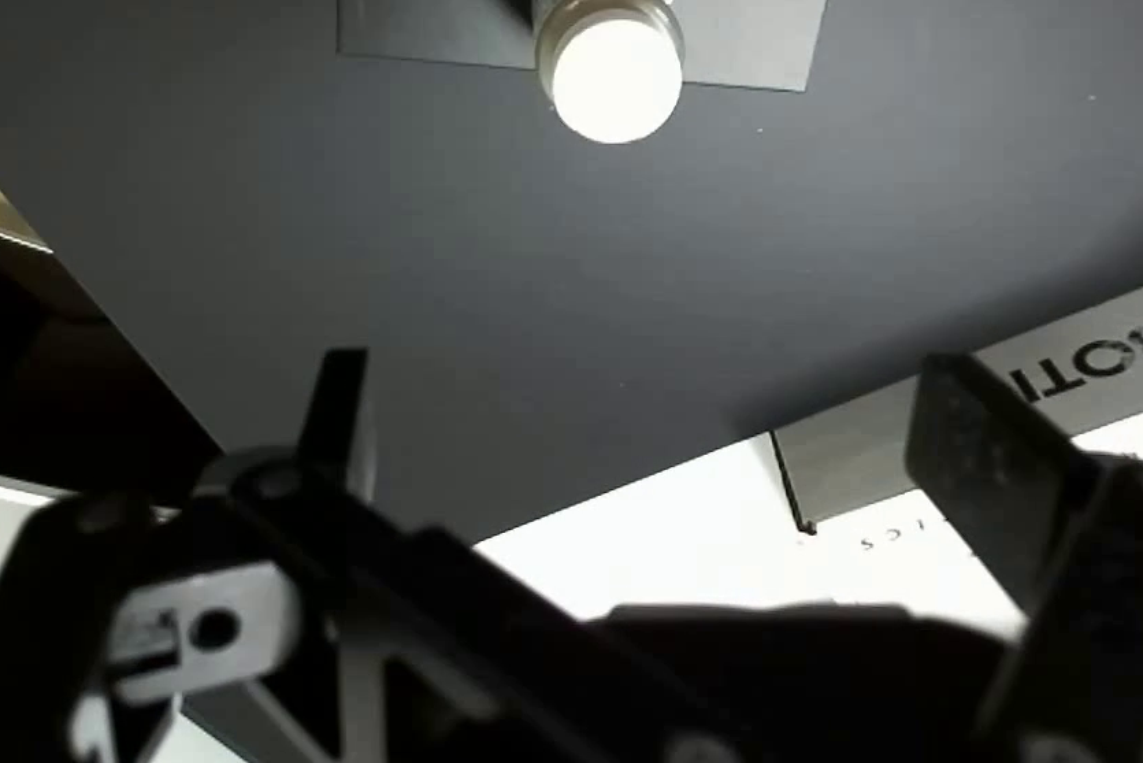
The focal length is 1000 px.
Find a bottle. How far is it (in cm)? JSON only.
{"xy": [613, 52], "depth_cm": 31.1}
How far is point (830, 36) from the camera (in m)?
0.515
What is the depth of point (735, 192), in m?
0.562
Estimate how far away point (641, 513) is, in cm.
68.9
